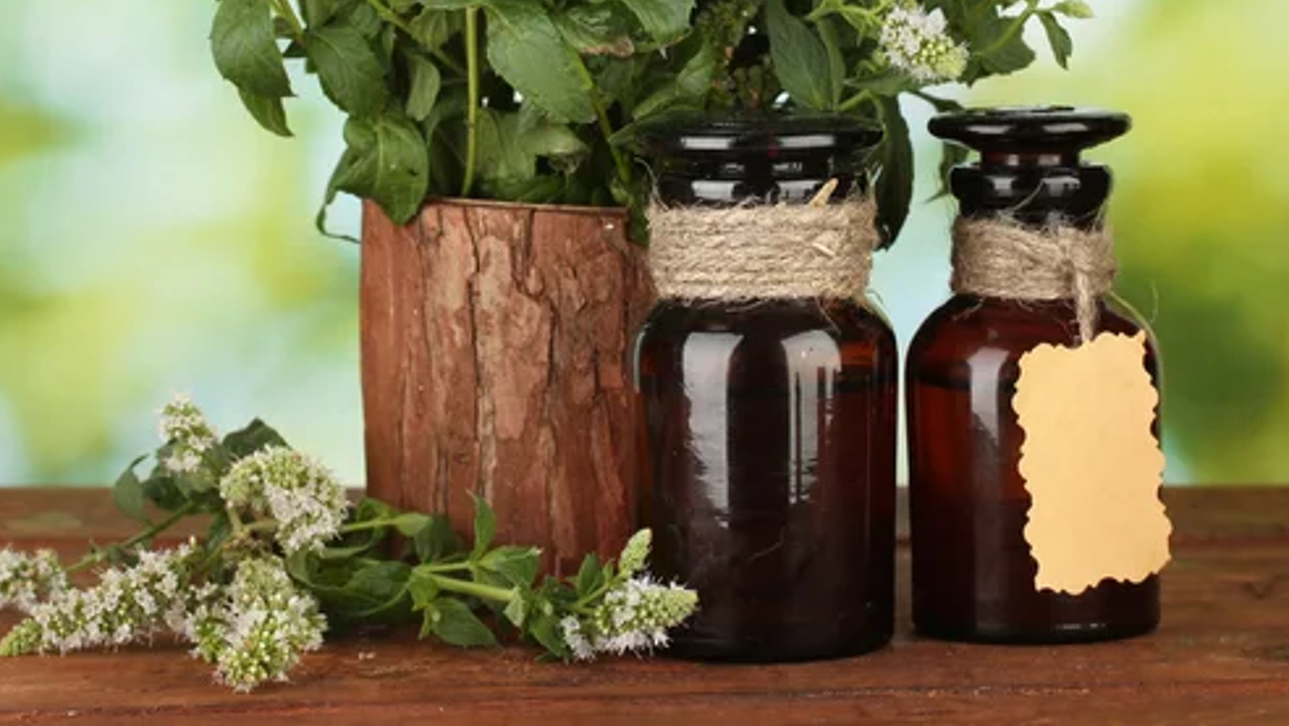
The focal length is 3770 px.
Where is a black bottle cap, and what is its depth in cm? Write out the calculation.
Pixel: (755, 155)
Opposite edges: (645, 155), (878, 142)
Apparent size = √((878 − 645)² + (155 − 142)²) = 233 px
Actual size ≈ 4.7 cm
Depth = focal length × actual size ÷ apparent size = 3770 × 4.7 ÷ 233 = 76.0 cm
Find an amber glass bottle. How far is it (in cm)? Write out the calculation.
Pixel: (771, 420)
Opposite edges: (750, 121), (787, 656)
Apparent size = √((787 − 750)² + (656 − 121)²) = 536 px
Actual size ≈ 10.7 cm
Depth = focal length × actual size ÷ apparent size = 3770 × 10.7 ÷ 536 = 75.3 cm
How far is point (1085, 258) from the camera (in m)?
0.77
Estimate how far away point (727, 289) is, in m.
0.76
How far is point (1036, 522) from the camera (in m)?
0.77
